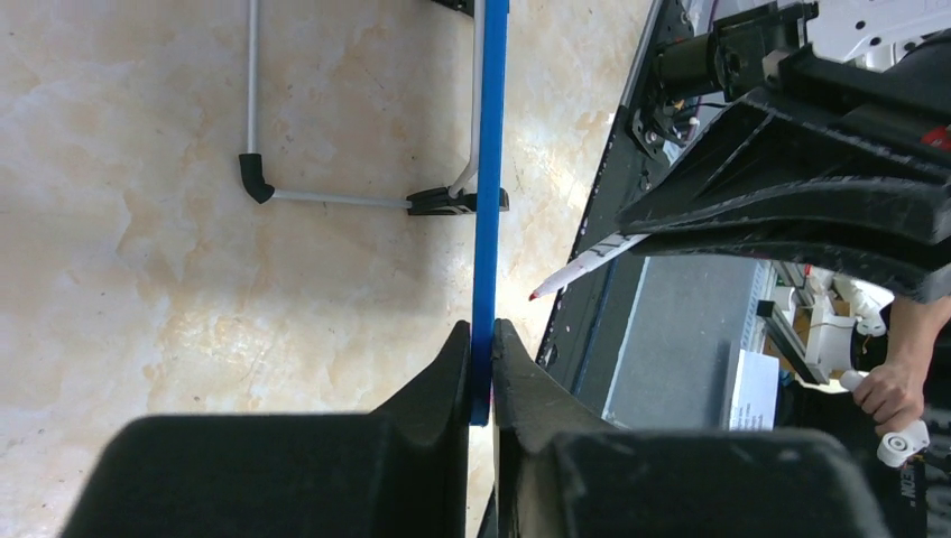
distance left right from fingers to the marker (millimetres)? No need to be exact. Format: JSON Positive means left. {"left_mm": -67}
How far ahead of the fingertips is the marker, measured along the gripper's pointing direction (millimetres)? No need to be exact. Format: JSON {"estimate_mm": 85}
